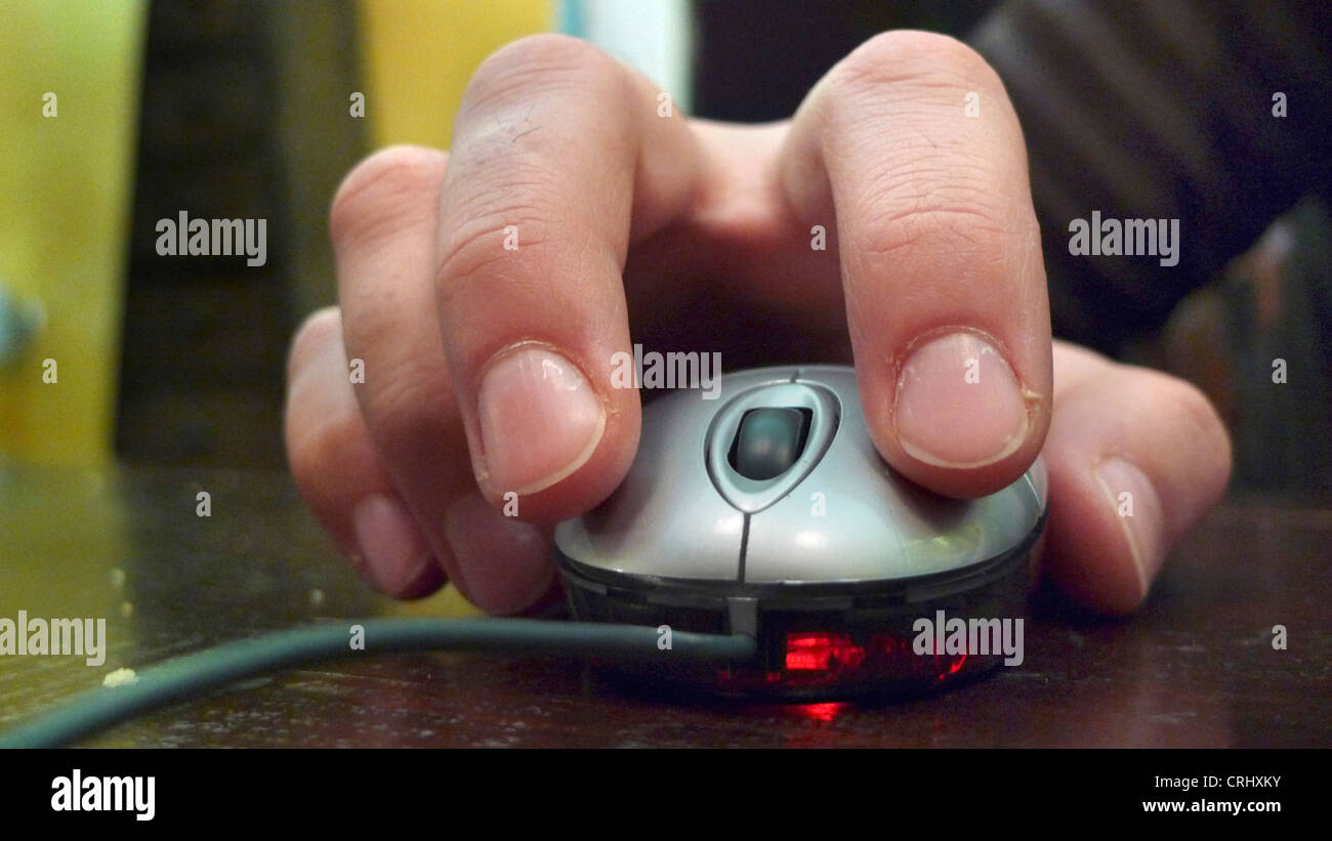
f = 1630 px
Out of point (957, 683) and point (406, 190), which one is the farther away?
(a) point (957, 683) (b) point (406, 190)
b
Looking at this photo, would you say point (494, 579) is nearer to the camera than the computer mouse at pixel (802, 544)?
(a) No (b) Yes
a
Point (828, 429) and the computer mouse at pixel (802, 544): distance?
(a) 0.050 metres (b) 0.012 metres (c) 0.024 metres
c
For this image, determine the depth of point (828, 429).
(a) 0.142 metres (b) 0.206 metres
b
